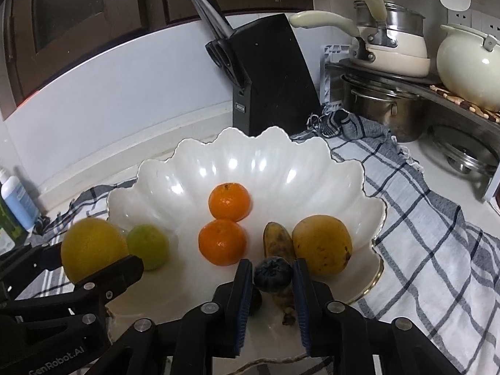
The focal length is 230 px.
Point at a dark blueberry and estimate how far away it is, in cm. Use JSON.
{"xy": [273, 273], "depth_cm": 11.2}
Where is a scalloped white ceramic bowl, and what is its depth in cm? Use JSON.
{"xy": [291, 180], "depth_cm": 27.7}
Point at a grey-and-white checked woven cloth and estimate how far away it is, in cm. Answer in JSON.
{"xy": [439, 276], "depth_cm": 18.1}
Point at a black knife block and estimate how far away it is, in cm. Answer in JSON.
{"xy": [279, 94], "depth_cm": 34.9}
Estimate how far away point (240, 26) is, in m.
0.268
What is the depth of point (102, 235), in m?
0.118
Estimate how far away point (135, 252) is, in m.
0.186
